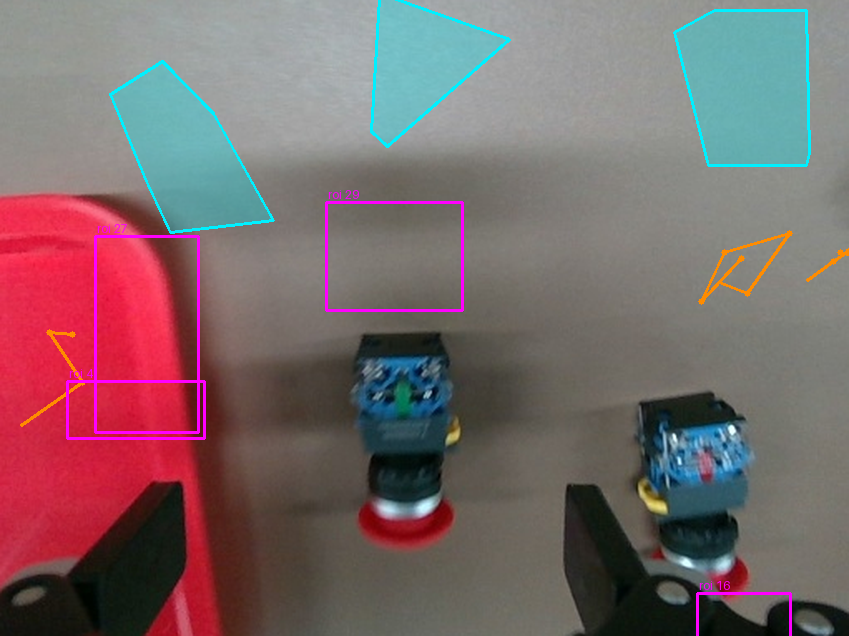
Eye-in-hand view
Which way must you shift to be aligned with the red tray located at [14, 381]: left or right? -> left
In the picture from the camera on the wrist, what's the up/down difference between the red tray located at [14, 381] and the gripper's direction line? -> 4mm up
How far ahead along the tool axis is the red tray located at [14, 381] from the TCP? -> about 89mm
